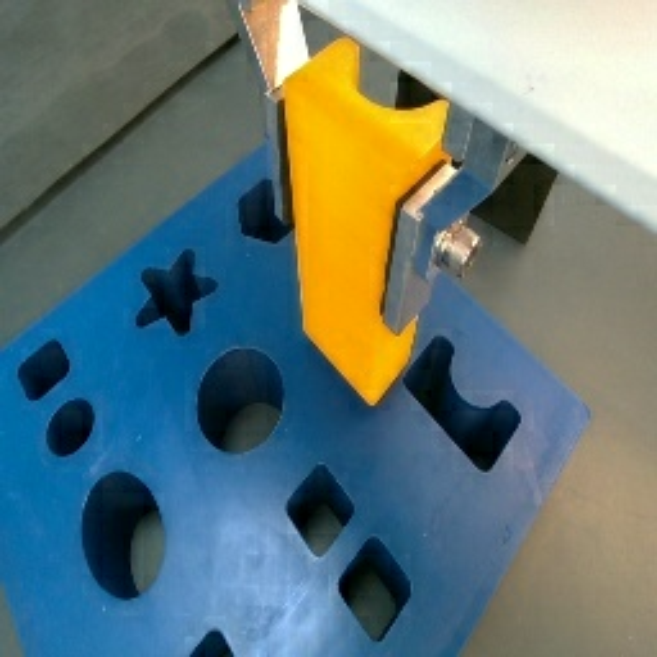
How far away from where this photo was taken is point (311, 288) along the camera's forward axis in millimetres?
169

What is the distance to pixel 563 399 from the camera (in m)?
0.19

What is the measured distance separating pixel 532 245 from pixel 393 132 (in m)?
0.23

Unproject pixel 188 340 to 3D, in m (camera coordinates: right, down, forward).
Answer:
(-0.070, 0.003, 0.212)

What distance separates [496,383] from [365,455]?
71mm

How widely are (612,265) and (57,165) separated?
437 mm

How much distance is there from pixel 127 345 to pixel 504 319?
236mm

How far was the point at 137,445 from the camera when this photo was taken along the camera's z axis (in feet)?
0.62

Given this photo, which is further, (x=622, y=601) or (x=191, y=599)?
(x=622, y=601)

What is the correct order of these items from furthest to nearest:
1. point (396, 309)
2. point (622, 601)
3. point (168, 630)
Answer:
point (622, 601)
point (168, 630)
point (396, 309)

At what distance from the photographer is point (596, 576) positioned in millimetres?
205

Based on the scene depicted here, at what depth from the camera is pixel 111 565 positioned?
0.19 metres

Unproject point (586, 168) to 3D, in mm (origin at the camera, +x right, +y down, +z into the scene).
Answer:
(43, -20, 64)

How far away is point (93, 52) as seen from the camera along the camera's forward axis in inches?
13.48

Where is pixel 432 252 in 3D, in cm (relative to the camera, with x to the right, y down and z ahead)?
(3.1, -1.6, 11.2)

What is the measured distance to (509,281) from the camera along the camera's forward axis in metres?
0.29

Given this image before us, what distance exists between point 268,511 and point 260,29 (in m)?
0.14

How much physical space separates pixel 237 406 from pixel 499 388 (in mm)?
145

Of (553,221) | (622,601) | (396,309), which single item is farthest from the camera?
(553,221)

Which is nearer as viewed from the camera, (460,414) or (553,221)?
(460,414)

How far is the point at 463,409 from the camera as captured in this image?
0.653 ft

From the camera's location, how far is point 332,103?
11.5 cm

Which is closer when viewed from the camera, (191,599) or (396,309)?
(396,309)
